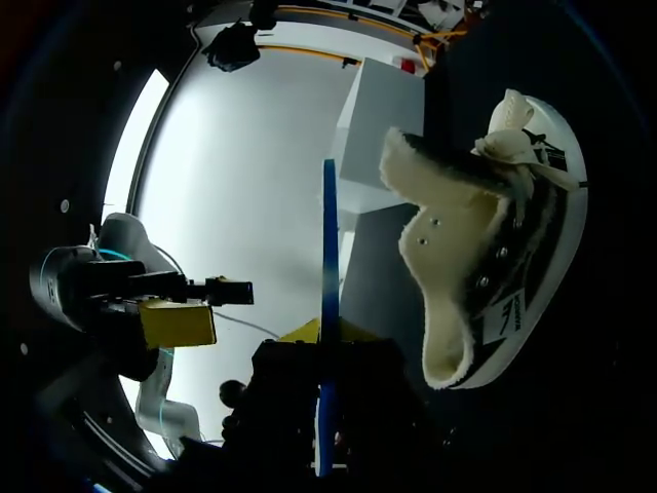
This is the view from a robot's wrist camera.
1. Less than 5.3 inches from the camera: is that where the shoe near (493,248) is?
Yes
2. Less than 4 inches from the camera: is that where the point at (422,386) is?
No
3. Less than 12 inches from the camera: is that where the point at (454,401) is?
Yes
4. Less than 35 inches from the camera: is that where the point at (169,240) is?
No
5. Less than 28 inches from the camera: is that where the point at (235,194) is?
No
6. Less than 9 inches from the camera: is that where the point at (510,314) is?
Yes
